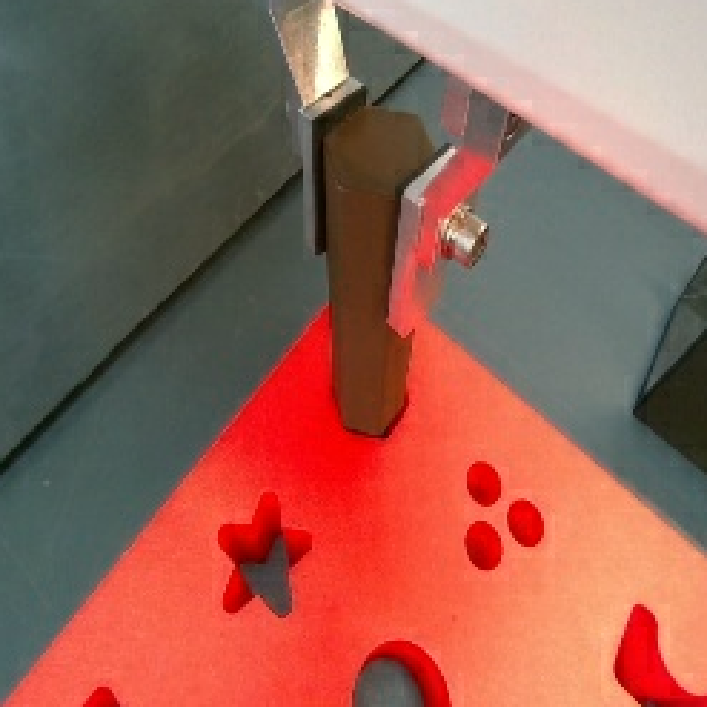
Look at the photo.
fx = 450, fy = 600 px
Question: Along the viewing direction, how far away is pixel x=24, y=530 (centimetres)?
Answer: 22.2 centimetres

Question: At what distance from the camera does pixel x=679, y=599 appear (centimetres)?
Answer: 17.8 centimetres

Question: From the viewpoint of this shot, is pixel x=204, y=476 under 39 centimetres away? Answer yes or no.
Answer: yes

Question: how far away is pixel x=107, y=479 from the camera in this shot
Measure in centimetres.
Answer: 23.5 centimetres

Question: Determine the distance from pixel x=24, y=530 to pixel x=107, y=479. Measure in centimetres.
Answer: 4.2 centimetres

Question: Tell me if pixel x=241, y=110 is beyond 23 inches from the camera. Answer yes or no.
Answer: no

